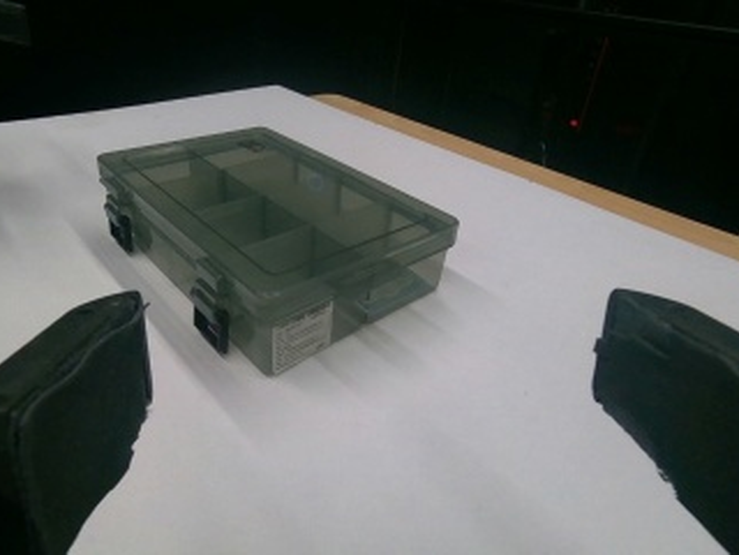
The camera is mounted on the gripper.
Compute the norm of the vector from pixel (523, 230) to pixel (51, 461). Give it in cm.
36.8 cm
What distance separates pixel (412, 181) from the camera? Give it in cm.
44.7 cm
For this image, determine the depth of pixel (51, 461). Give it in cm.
5.8 cm
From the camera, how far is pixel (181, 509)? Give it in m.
0.174 m
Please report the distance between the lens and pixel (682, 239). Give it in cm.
40.4 cm
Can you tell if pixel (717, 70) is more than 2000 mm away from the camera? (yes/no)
No
